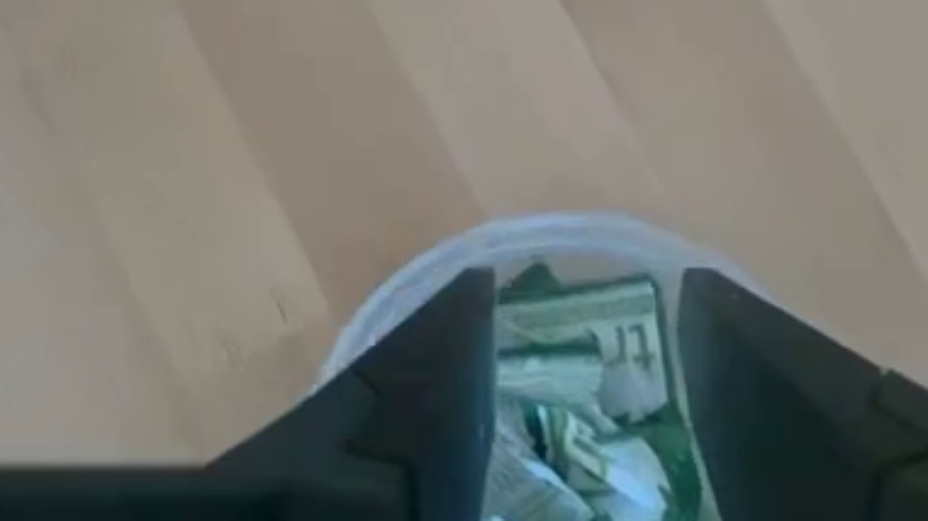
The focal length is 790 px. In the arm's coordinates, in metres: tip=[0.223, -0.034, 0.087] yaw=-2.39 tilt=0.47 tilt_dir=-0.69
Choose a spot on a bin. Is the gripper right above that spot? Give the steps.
Bin: pixel (537, 290)
Going straight down, the gripper lands at: (576, 296)
Gap right in the image ≈ -0.009 m
Gap up in the image ≈ 0.000 m
Image right, in the arm's axes = (cos(yaw), sin(yaw)) = (cos(-2.39), sin(-2.39)) = (-0.731, -0.683)
Image up, in the arm's axes = (-sin(yaw), cos(yaw)) = (0.683, -0.731)
Move = gap right × image right + gap up × image up = -0.009 × (-0.731, -0.683) + 0.000 × (0.683, -0.731) = (0.007, 0.006) m
Target = tip + move = (0.223, -0.034) + (0.007, 0.006) = (0.230, -0.028) m
Distance to move = √(0.007² + 0.006²) = 0.009 m
Lined up (within 0.02 m)? 0.009 < 0.02, so yes
